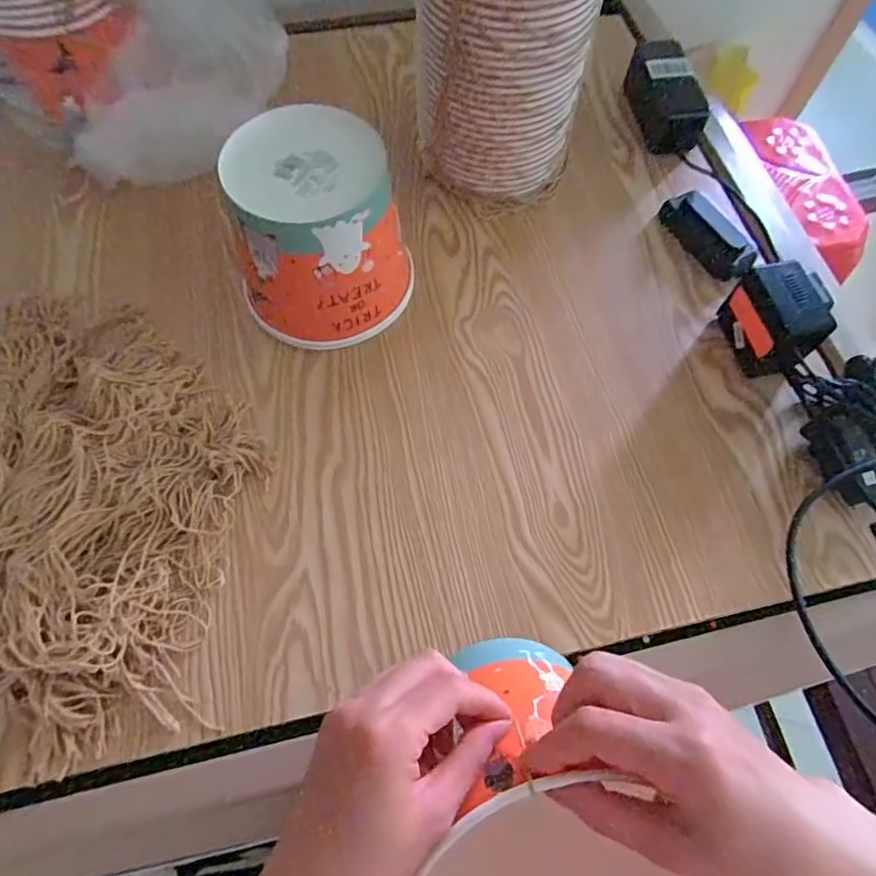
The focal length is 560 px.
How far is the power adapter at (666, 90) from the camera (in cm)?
64.4
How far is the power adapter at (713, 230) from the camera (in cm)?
57.7
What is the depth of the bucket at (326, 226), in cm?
47.8
